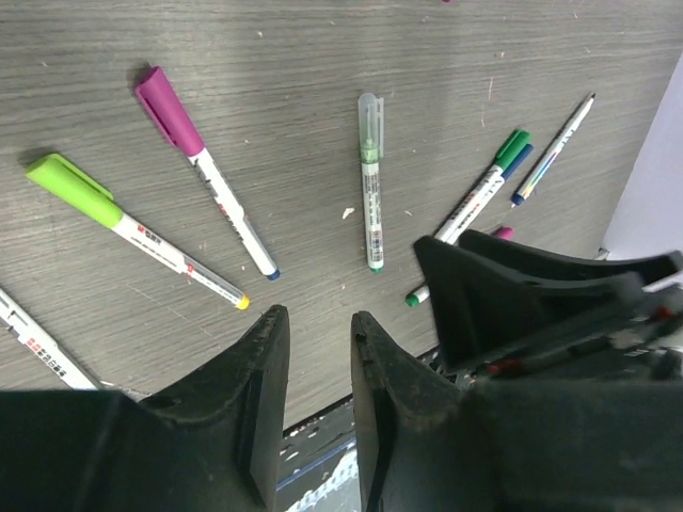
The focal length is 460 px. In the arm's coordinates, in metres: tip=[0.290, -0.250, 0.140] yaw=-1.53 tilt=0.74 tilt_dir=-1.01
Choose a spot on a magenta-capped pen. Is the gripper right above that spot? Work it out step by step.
Magenta-capped pen: pixel (154, 91)
Going straight down, the gripper lands at: (168, 198)
Offset right in the image ≈ -0.002 m
Offset up in the image ≈ 0.054 m
Image right, in the arm's axes = (cos(yaw), sin(yaw)) = (cos(-1.53), sin(-1.53)) = (0.041, -0.999)
Image up, in the arm's axes = (-sin(yaw), cos(yaw)) = (0.999, 0.041)
Move = offset right × image right + offset up × image up = -0.002 × (0.041, -0.999) + 0.054 × (0.999, 0.041) = (0.054, 0.004) m
Target = tip + move = (0.290, -0.250) + (0.054, 0.004) = (0.344, -0.246) m
Length of the move = √(0.054² + 0.004²) = 0.054 m
Lined up (within 0.02 m)? 0.054 ≥ 0.02, so no
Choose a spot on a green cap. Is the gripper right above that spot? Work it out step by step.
Green cap: pixel (53, 173)
Going straight down, the gripper lands at: (168, 198)
Offset right in the image ≈ -0.048 m
Offset up in the image ≈ 0.028 m
Image right, in the arm's axes = (cos(yaw), sin(yaw)) = (cos(-1.53), sin(-1.53)) = (0.041, -0.999)
Image up, in the arm's axes = (-sin(yaw), cos(yaw)) = (0.999, 0.041)
Move = offset right × image right + offset up × image up = -0.048 × (0.041, -0.999) + 0.028 × (0.999, 0.041) = (0.026, 0.049) m
Target = tip + move = (0.290, -0.250) + (0.026, 0.049) = (0.316, -0.201) m
Length of the move = √(0.026² + 0.049²) = 0.055 m
Lined up (within 0.02 m)? 0.055 ≥ 0.02, so no
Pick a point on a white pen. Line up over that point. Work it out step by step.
White pen: pixel (370, 106)
Going straight down, the gripper lands at: (168, 198)
Offset right in the image ≈ 0.134 m
Offset up in the image ≈ 0.029 m
Image right, in the arm's axes = (cos(yaw), sin(yaw)) = (cos(-1.53), sin(-1.53)) = (0.041, -0.999)
Image up, in the arm's axes = (-sin(yaw), cos(yaw)) = (0.999, 0.041)
Move = offset right × image right + offset up × image up = 0.134 × (0.041, -0.999) + 0.029 × (0.999, 0.041) = (0.034, -0.133) m
Target = tip + move = (0.290, -0.250) + (0.034, -0.133) = (0.324, -0.383) m
Length of the move = √(0.034² + (-0.133)²) = 0.137 m
Lined up before moving (within 0.02 m)? 0.137 ≥ 0.02, so no
